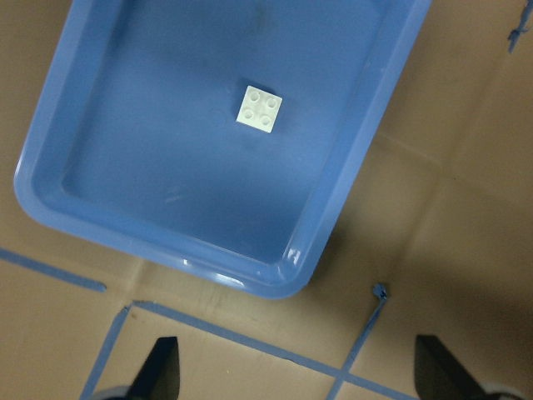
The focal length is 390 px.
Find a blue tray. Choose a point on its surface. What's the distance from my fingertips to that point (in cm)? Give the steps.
Where the fingertips would meet: at (298, 339), depth: about 16.0 cm
Blue tray: at (139, 164), depth: about 37.4 cm
Forward = object depth - fingertip depth = 37.4 - 16.0 = 21.4 cm
Right of the fingertips: about -13.8 cm
Down from the fingertips: about -9.2 cm
Straight-line distance = sqrt(forward^2 + right^2 + down^2) = sqrt(21.4^2 + (-13.8)^2 + (-9.2)^2) = 27.1 cm
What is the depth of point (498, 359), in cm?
48.5
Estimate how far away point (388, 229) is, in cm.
43.1
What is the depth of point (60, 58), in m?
0.319
